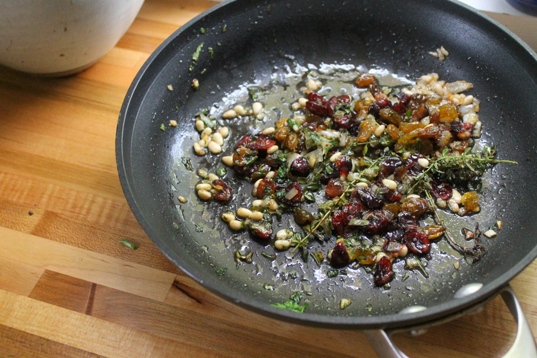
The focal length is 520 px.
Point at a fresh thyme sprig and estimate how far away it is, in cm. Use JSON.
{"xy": [458, 166], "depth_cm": 34.4}
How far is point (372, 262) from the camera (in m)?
0.322
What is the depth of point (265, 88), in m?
0.414
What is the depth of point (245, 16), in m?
0.402
